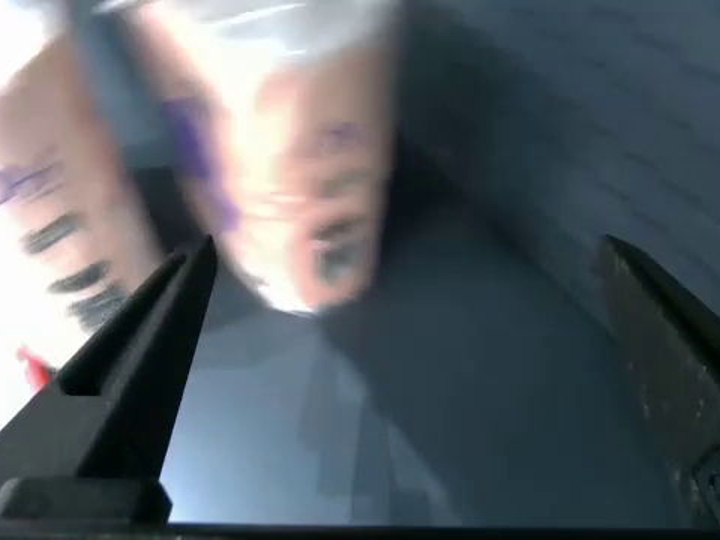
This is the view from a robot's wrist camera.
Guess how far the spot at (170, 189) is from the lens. approx. 368 millimeters
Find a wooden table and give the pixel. I can't see the wooden table here.
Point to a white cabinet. The camera can't see the white cabinet from here.
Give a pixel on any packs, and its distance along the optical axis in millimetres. (291, 150), 196 millimeters
